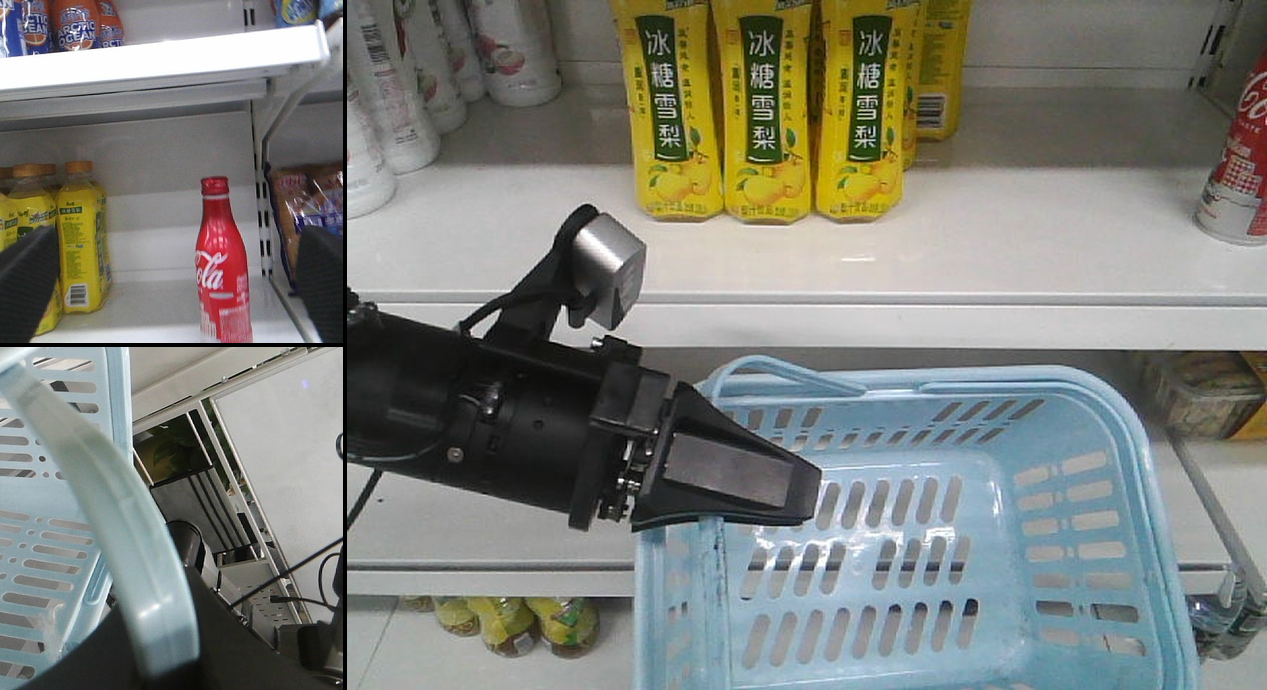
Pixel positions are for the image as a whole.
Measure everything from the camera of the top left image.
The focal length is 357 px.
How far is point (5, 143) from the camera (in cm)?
63.5
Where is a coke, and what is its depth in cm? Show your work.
Position in the image: (223, 264)
Endpoints: (195, 264), (246, 260)
Apparent size = √((246 - 195)² + (264 - 260)²) = 51 px
True size ≈ 5.2 cm
Distance from the camera = focal length · true size / apparent size = 357 · 5.2 / 51 = 36.4 cm
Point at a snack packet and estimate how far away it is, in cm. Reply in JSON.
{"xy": [337, 216], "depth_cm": 52.3}
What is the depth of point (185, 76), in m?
0.287
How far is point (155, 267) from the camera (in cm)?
63.1
